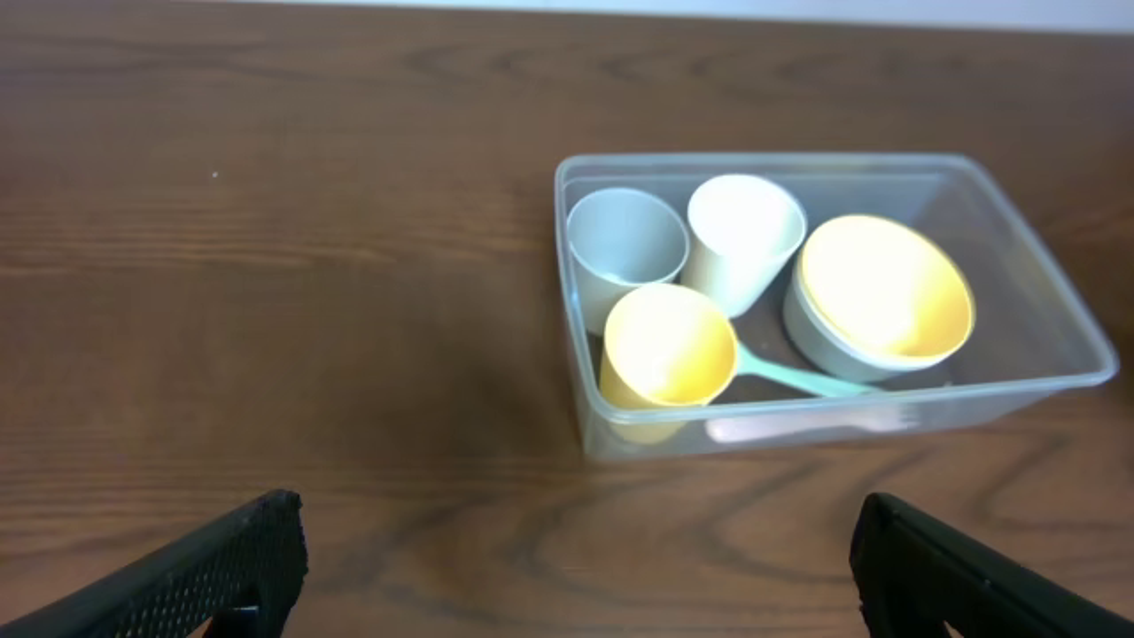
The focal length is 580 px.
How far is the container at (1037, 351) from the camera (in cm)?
39.7
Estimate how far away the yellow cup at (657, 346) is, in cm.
32.3
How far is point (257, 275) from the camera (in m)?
0.413
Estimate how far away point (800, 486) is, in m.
0.374
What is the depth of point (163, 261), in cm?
41.0
